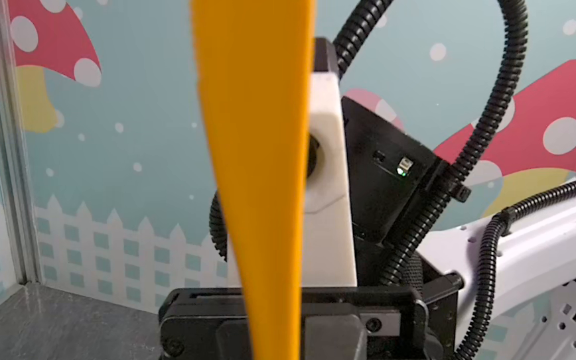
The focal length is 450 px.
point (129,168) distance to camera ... 30 inches.
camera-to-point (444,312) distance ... 11 inches.
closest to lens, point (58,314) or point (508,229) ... Point (508,229).
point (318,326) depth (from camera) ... 6 inches.
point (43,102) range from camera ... 30 inches.
